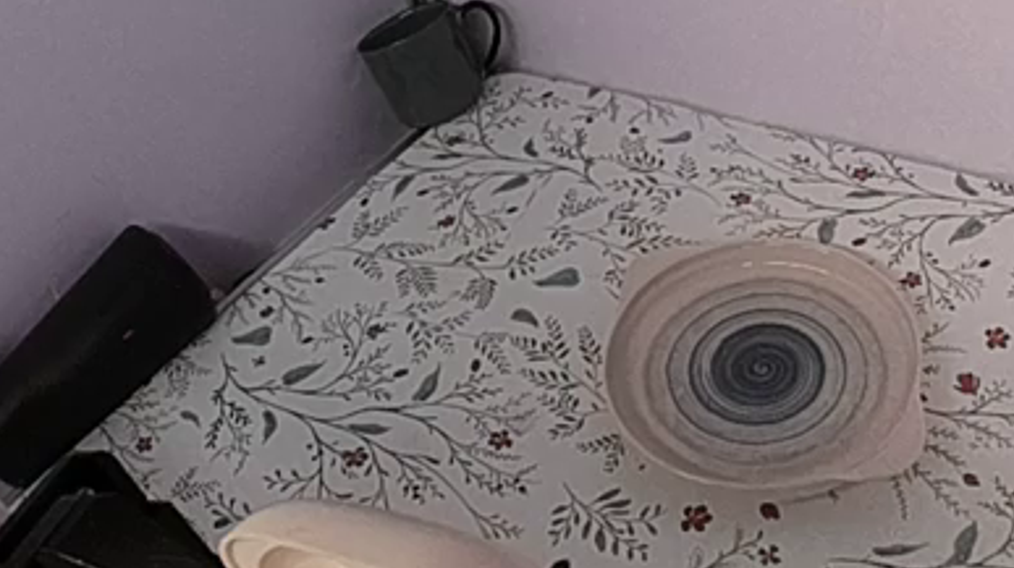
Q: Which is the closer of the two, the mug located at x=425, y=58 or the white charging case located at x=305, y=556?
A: white charging case
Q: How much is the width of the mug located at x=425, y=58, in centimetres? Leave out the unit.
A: 12.4
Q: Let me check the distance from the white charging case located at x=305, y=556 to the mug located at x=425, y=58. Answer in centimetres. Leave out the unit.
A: 67.2
